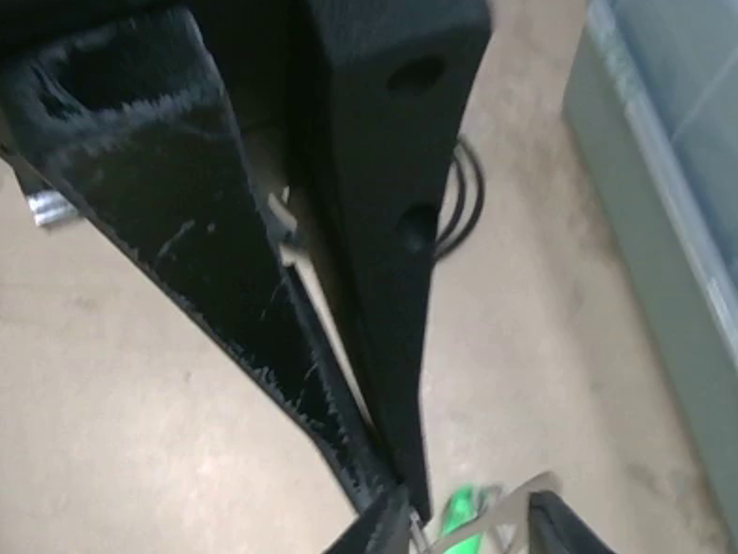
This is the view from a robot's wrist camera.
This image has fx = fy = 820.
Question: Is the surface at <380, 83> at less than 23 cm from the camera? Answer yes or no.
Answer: Yes.

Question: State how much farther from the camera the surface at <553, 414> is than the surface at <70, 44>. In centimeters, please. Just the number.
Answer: 39.6

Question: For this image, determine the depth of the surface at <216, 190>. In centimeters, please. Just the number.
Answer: 10.5

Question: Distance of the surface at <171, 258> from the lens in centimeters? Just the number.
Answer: 11.3

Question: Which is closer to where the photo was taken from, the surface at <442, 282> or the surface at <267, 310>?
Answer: surface at <267, 310>

